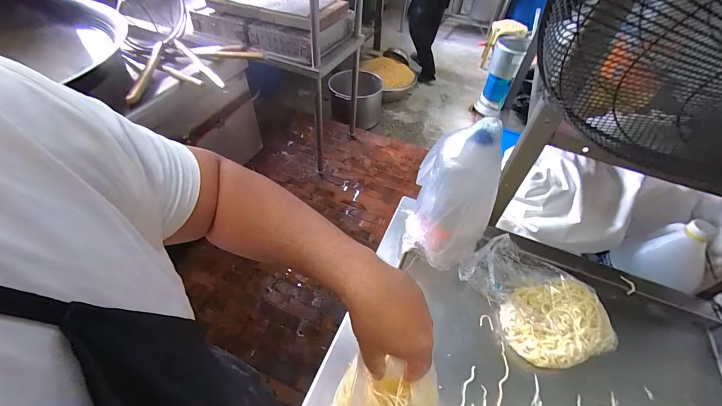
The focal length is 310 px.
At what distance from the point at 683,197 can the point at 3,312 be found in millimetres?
1076

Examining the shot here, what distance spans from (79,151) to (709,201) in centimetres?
107.4

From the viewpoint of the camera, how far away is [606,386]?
0.496m

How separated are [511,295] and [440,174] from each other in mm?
280

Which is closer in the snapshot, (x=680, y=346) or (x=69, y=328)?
(x=69, y=328)

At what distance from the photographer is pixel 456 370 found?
50.4 centimetres

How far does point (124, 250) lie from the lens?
197 millimetres

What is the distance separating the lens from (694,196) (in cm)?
70.8

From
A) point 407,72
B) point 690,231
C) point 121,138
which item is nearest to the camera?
point 121,138

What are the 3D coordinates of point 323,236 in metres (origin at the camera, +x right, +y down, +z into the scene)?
(-0.038, 0.035, 0.317)

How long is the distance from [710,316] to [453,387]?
502 mm

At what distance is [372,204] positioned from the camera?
178.1cm

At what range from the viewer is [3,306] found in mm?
136

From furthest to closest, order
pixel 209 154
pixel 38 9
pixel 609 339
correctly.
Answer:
pixel 38 9, pixel 609 339, pixel 209 154

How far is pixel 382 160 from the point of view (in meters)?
1.991

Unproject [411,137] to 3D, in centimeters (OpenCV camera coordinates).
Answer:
(39.7, -52.2, 245.8)

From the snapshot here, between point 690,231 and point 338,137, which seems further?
point 338,137

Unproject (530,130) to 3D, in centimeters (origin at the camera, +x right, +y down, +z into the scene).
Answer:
(29.1, -12.4, 53.2)

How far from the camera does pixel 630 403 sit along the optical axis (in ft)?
1.583

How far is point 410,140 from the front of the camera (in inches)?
98.61

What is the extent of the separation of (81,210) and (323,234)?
188 mm

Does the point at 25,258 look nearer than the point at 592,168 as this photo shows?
Yes

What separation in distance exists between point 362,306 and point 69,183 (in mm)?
234
